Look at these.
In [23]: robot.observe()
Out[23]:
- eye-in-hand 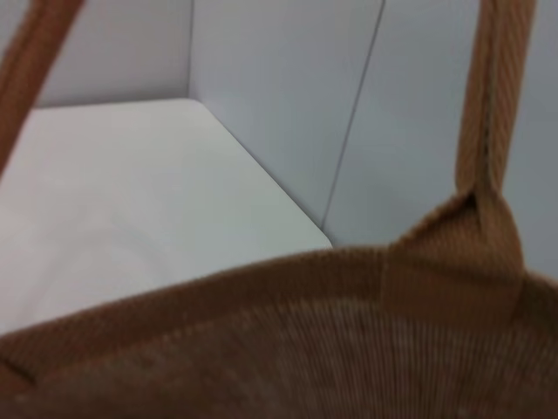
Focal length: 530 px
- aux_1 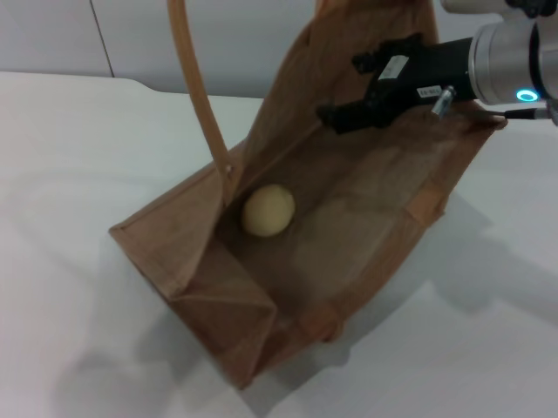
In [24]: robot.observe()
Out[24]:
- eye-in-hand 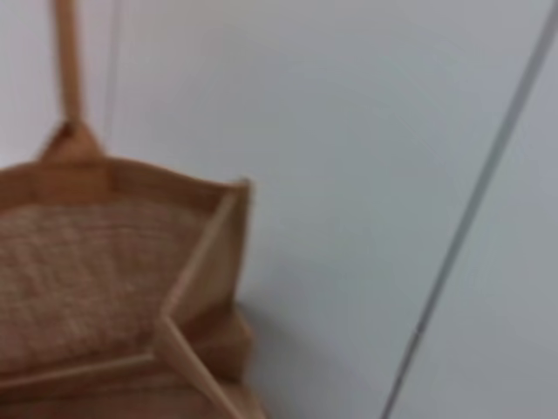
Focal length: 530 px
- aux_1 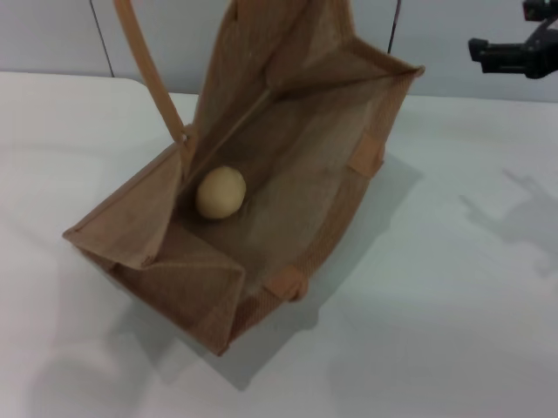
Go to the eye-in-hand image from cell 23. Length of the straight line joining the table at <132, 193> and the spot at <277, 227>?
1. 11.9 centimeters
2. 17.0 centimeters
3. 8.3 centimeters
2. 17.0 centimeters

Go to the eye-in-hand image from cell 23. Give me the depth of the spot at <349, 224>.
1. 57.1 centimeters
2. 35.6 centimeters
1. 57.1 centimeters

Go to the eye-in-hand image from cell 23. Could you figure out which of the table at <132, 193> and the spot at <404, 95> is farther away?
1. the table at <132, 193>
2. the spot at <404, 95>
1. the table at <132, 193>

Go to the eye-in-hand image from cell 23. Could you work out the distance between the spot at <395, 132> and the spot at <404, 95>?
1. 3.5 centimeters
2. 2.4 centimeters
1. 3.5 centimeters

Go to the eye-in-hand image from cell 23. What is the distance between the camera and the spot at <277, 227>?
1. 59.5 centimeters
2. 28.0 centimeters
1. 59.5 centimeters

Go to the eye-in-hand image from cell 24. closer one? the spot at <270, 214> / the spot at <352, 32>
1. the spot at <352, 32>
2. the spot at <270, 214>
1. the spot at <352, 32>

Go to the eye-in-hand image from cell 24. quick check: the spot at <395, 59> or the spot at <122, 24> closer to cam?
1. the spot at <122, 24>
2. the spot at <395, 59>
2. the spot at <395, 59>

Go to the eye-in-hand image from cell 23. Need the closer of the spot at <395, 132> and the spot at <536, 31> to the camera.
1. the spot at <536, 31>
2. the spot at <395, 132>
1. the spot at <536, 31>

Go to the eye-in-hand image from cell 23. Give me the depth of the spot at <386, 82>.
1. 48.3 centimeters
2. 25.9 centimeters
1. 48.3 centimeters

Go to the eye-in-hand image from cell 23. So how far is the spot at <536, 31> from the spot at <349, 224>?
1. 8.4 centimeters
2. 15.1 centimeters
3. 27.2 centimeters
3. 27.2 centimeters

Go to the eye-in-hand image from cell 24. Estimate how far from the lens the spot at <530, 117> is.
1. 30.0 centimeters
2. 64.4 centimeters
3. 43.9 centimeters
1. 30.0 centimeters

